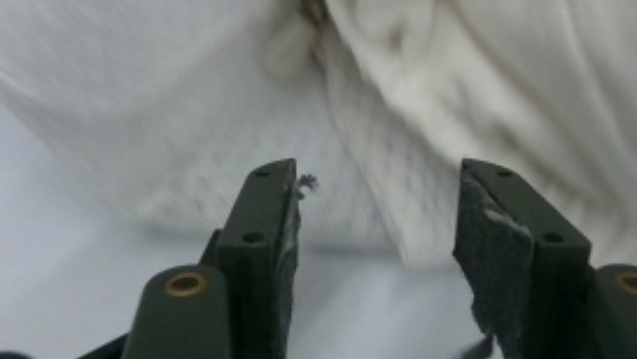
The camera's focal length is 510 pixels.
Depth to pixel (x=218, y=355), please. (in centimetres) A rough figure will do. Answer in JSON.
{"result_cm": 6}
Determine the distance from pixel (x=218, y=355) to pixel (x=617, y=350). (in centimetres) A rough figure will do. Answer in JSON.
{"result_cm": 5}
What is the depth value of pixel (x=617, y=350)? (in centimetres) A rough figure will do. Answer in JSON.
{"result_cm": 6}
the depth at pixel (x=528, y=290)? (in centimetres) A rough figure will do. Answer in JSON.
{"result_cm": 7}
Estimate the distance from the camera to pixel (x=619, y=320). (in centimetres) A rough figure will do. Answer in JSON.
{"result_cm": 6}
Guess how far pixel (x=540, y=339) is from the lens. (in centimetres) A rough figure will do. Answer in JSON.
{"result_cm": 7}
depth of pixel (x=635, y=276)
(in centimetres) A rough figure will do. Answer in JSON.
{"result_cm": 7}
